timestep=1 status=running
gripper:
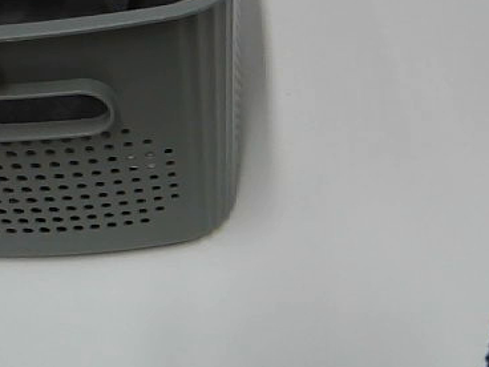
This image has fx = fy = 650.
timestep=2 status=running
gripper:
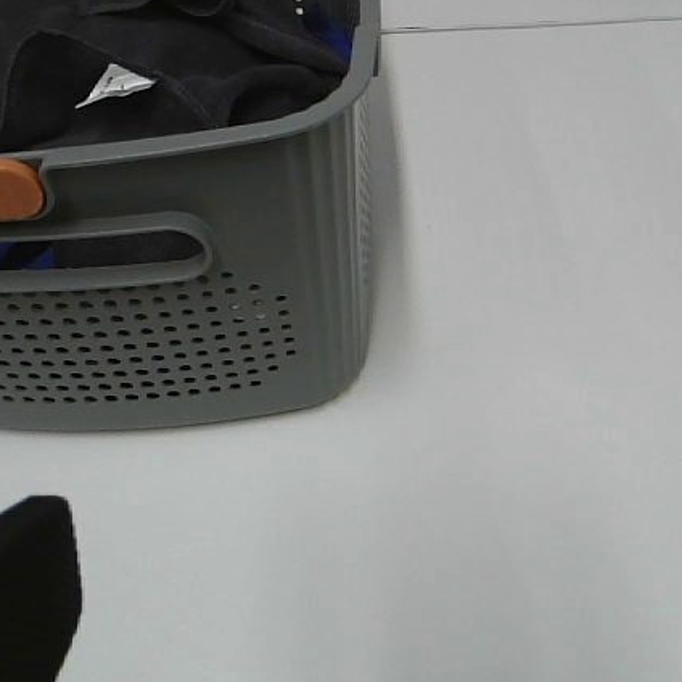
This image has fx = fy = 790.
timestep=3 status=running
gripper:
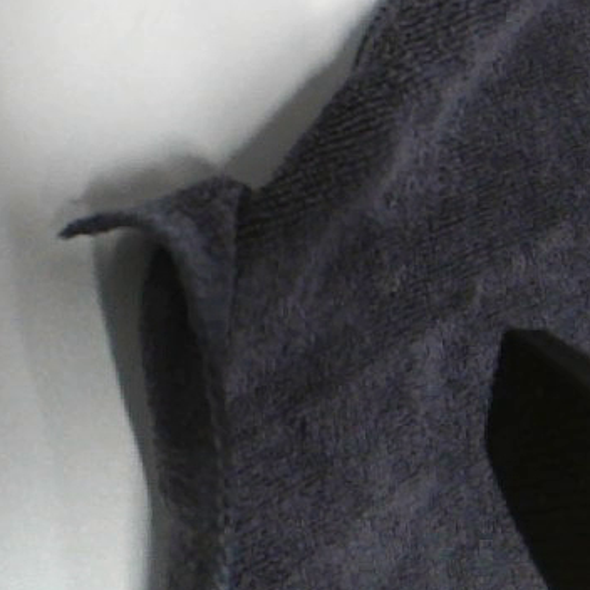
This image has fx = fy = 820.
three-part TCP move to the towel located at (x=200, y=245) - Right: 1 mm, then up: 16 mm, then forward: 17 mm.
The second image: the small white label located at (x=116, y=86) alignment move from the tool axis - Left: 138 mm, then up: 49 mm.
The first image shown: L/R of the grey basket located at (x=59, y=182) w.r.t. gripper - Left.
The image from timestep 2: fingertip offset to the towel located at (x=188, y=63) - Left: 114 mm, then up: 59 mm, then forward: 397 mm.
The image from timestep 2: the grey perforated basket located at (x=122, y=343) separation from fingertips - 276 mm.
